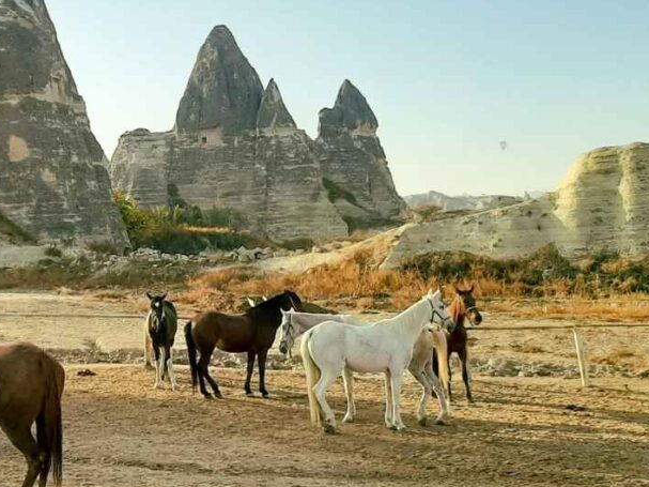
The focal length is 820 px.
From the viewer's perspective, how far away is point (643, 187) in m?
37.0

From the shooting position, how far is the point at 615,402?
546 inches

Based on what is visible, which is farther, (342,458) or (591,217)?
(591,217)

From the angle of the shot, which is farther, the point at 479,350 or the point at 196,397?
the point at 479,350

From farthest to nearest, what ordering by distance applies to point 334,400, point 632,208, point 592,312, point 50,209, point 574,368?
point 50,209
point 632,208
point 592,312
point 574,368
point 334,400

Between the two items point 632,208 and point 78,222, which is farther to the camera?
point 78,222

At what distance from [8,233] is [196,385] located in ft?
131

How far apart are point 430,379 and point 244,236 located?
60931 mm

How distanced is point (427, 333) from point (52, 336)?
12922mm

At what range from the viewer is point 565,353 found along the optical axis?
20224 mm

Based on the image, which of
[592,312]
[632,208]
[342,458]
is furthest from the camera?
[632,208]

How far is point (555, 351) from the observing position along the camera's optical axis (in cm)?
2050

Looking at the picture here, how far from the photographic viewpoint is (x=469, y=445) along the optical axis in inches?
406

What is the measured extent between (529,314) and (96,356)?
13851mm

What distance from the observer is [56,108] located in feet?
183

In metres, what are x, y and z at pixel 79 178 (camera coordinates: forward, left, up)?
(55.56, 17.17, 4.55)

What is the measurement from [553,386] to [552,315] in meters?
10.7

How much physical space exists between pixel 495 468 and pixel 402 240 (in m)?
28.5

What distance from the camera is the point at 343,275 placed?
36.1m

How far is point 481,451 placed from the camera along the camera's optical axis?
1005 cm

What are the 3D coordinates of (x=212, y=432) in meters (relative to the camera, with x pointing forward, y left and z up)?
(10.64, 1.47, -2.46)

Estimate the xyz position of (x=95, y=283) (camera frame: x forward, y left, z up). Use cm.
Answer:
(3887, 1114, -196)

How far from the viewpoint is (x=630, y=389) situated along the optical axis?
15502 millimetres
